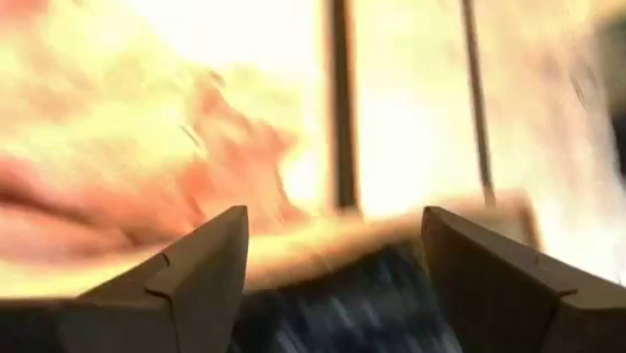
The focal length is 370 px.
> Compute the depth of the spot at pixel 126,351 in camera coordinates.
Roughly 4.6 centimeters.
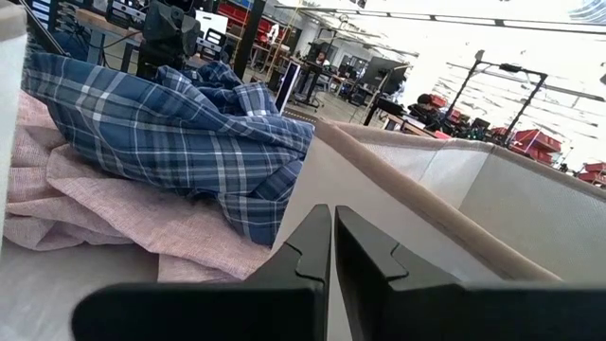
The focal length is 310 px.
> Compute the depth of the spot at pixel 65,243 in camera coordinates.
Roughly 26.2 centimeters.
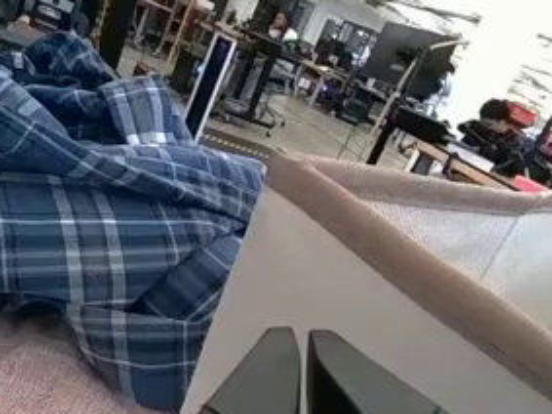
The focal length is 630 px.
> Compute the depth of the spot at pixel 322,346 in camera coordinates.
Roughly 9.5 centimeters.
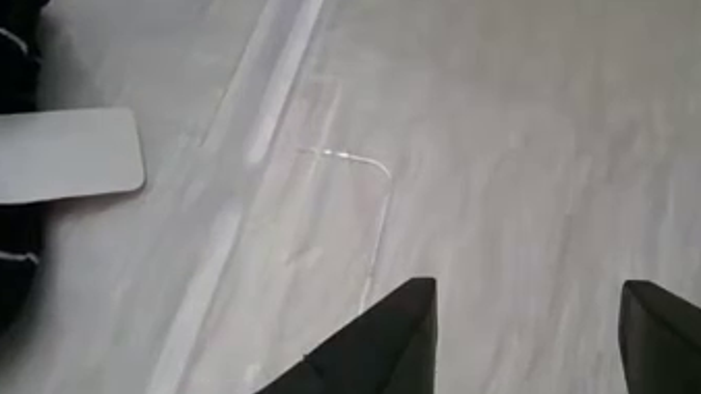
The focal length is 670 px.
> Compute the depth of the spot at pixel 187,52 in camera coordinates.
Roughly 26.0 centimeters.
